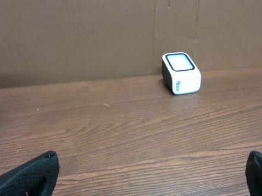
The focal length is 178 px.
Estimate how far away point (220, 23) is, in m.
0.606
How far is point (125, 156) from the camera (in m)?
0.319
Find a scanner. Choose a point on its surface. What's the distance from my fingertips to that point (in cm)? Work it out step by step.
Where the fingertips would meet: pixel (147, 161), depth ≈ 9.5 cm
Scanner: pixel (180, 73), depth ≈ 49.7 cm
Forward = object depth − fingertip depth = 49.7 − 9.5 = 40.2 cm
Right of the fingertips ≈ 8.8 cm
Down from the fingertips ≈ -10.6 cm
Straight-line distance = √(forward² + right² + down²) = √(40.2² + 8.8² + (-10.6)²) = 42.5 cm
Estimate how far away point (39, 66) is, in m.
0.567
